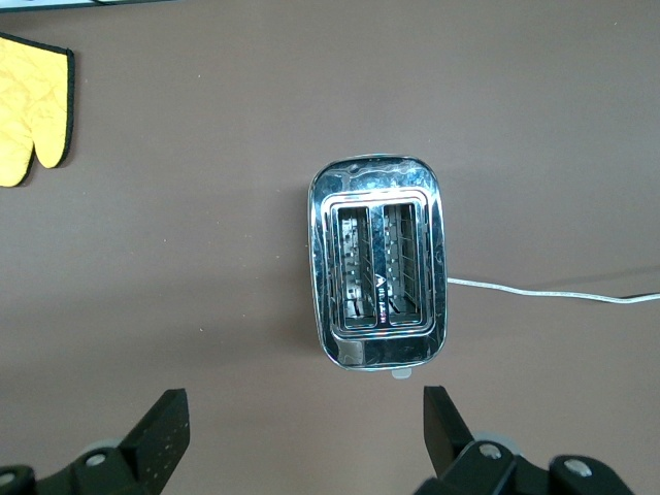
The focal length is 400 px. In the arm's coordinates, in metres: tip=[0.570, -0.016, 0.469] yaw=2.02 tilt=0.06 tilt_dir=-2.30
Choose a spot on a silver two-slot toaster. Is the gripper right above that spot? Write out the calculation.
Silver two-slot toaster: pixel (376, 237)
Spot straight below the gripper: (327, 286)
Error right in the image ≈ 0.057 m
Error up in the image ≈ 0.056 m
Image right, in the arm's axes = (cos(yaw), sin(yaw)) = (cos(2.02), sin(2.02)) = (-0.434, 0.901)
Image up, in the arm's axes = (-sin(yaw), cos(yaw)) = (-0.901, -0.434)
Move = error right × image right + error up × image up = 0.057 × (-0.434, 0.901) + 0.056 × (-0.901, -0.434) = (-0.075, 0.027) m
New position = tip + move = (0.570, -0.016) + (-0.075, 0.027) = (0.495, 0.011) m
Distance to move = √((-0.075)² + 0.027²) = 0.080 m
Lined up (within 0.02 m)? 0.080 ≥ 0.02, so no
